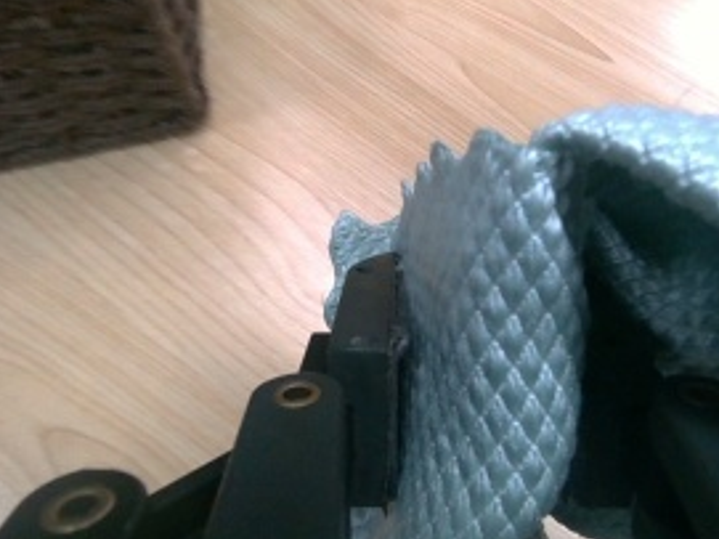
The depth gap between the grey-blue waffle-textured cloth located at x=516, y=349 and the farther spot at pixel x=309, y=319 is 6.3 inches.
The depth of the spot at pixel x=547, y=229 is 2.5 inches.
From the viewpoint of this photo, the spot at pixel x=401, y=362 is 3.2 inches away.
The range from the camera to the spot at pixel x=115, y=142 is 10.1 inches.
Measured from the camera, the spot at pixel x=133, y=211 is 9.6 inches away.
